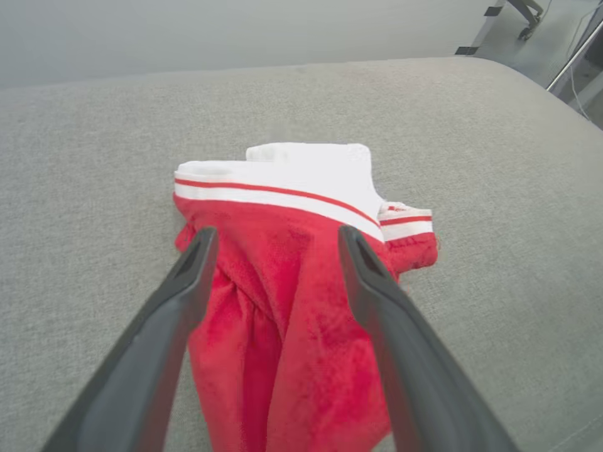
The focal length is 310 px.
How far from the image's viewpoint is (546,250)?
304mm

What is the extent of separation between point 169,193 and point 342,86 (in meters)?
0.280

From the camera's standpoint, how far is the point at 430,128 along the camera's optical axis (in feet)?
1.242

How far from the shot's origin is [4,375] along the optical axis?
155mm

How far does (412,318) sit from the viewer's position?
74 mm

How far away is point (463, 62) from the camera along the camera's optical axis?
56.6 centimetres

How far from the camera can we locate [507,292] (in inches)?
10.55

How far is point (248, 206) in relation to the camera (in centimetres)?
17.8

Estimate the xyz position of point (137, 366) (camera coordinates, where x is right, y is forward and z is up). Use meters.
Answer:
(-0.033, 0.058, -0.028)

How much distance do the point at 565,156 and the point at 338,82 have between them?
0.300 meters

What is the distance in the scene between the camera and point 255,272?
177 mm

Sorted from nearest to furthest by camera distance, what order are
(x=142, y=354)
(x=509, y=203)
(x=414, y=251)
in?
(x=142, y=354)
(x=414, y=251)
(x=509, y=203)

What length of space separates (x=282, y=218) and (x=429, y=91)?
382 mm

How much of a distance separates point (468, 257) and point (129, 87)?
39.8 centimetres

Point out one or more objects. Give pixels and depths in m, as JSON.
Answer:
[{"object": "garment", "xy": [299, 301], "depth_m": 0.159}]

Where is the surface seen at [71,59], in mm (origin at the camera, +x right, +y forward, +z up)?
(-420, 497, 308)

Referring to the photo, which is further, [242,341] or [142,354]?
[242,341]

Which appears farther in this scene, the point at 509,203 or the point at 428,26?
the point at 428,26
